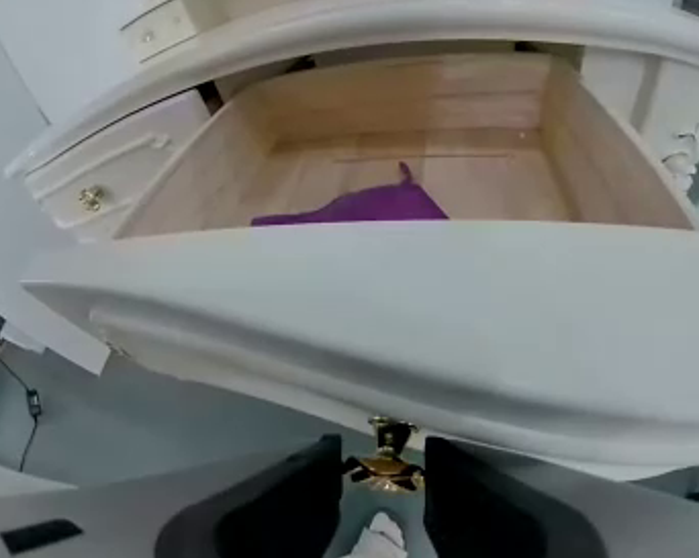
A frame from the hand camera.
Given the spot at (99, 391) and the spot at (238, 31), the farther one from the lens is the spot at (99, 391).
In the depth comparison of the spot at (105, 209) and the spot at (172, 62), the closer one is the spot at (172, 62).
From the viewpoint, the spot at (323, 84) is farther than the spot at (591, 117) by approximately 120 mm.
Looking through the camera, the spot at (583, 103) is about 170 mm away.
The Euclidean distance from the spot at (99, 391) to the spot at (591, 117) measures 1492 mm.
In the real scene, the spot at (172, 62) and the spot at (323, 84) are separated by 146 mm, point to point.
